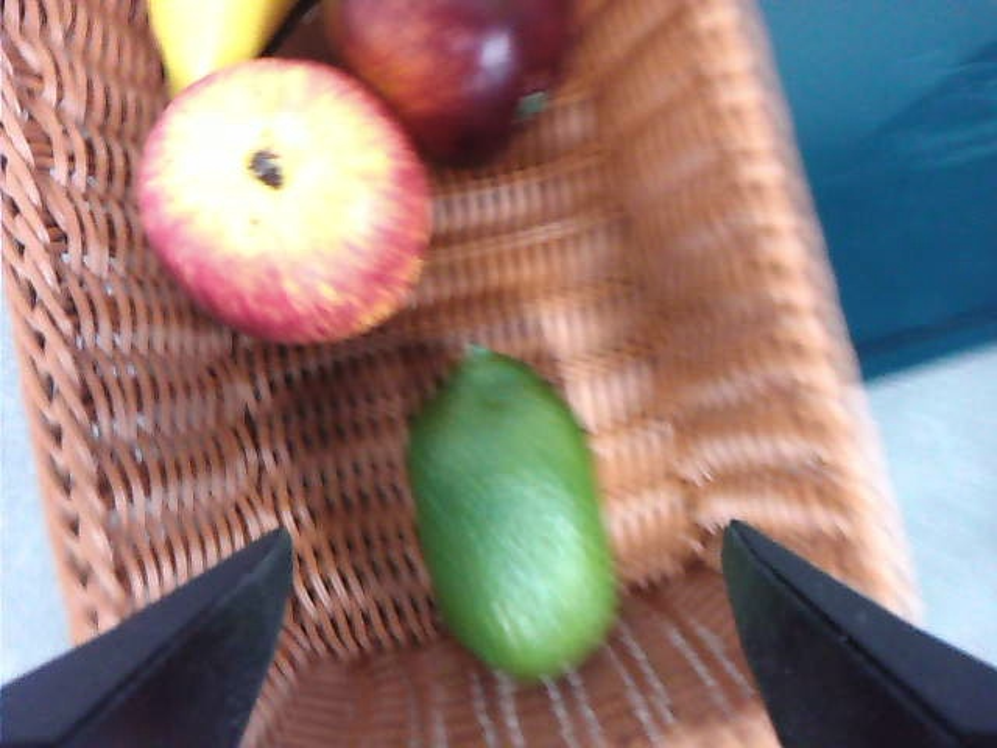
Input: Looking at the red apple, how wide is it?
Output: 6.3 centimeters
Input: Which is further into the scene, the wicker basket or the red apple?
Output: the wicker basket
